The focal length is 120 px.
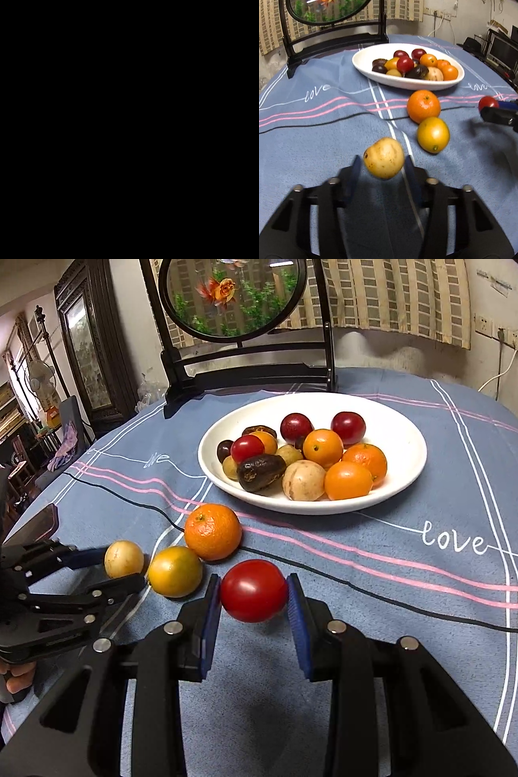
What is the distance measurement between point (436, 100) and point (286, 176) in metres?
0.213

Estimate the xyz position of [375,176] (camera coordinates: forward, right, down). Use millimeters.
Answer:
(106, -11, 43)

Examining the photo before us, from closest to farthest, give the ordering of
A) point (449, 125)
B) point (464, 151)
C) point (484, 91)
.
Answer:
point (464, 151) < point (449, 125) < point (484, 91)

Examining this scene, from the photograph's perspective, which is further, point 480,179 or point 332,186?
point 480,179

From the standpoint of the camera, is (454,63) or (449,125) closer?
(449,125)

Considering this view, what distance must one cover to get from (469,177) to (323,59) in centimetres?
44.5

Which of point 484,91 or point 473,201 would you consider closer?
point 473,201

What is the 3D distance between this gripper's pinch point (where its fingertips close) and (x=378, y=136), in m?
0.027

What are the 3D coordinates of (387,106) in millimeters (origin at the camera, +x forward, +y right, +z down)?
(177, -1, -33)

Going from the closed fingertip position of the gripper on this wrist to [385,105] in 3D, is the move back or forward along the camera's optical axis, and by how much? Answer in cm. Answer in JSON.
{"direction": "forward", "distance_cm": 4.7}

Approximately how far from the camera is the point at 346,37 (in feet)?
1.025

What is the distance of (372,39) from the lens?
0.342 m

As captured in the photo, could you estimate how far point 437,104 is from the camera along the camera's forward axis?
0.143m

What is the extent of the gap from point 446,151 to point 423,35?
120.6 centimetres

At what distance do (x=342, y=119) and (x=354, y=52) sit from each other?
299 mm

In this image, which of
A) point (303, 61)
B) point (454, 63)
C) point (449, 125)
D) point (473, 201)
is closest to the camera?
point (473, 201)

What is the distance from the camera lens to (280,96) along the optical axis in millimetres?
196

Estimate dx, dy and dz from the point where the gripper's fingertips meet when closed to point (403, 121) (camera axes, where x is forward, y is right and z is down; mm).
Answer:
(34, 27, -43)

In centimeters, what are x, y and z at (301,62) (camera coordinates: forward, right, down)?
(31.3, -31.6, -24.5)

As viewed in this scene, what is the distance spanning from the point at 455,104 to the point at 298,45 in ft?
3.939

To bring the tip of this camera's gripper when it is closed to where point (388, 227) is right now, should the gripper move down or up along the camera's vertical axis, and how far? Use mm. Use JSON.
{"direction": "down", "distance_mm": 57}

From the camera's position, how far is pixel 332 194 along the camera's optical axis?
6.2 cm

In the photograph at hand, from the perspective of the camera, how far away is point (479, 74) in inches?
10.74

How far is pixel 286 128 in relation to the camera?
14.4 cm

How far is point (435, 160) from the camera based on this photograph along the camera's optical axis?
12.9 centimetres

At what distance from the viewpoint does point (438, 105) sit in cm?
14.3

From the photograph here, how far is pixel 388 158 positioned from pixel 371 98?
11.7 centimetres
